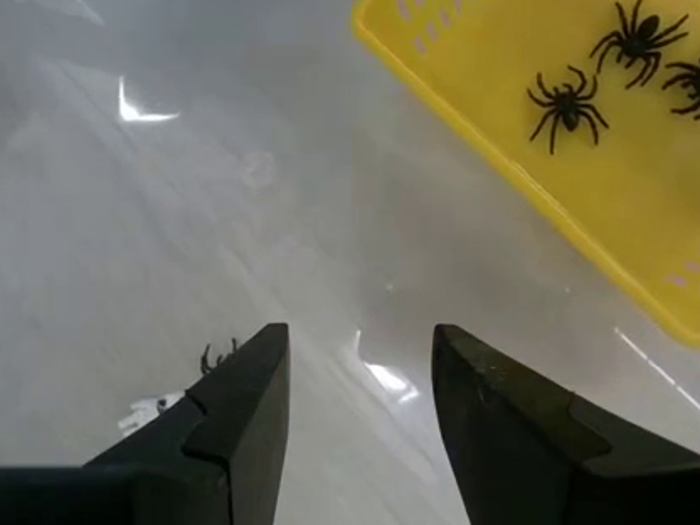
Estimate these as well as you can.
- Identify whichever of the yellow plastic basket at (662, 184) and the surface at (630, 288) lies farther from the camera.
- Probably the yellow plastic basket at (662, 184).
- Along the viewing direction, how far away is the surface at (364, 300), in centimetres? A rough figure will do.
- About 24 cm.
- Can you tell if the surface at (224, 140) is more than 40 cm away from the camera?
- No
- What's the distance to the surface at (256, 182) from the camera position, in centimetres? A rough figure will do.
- Depth: 25 cm.
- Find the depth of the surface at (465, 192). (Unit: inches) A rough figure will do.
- 9 in from the camera.
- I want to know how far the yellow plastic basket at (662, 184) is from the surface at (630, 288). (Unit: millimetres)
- I get 68 mm.
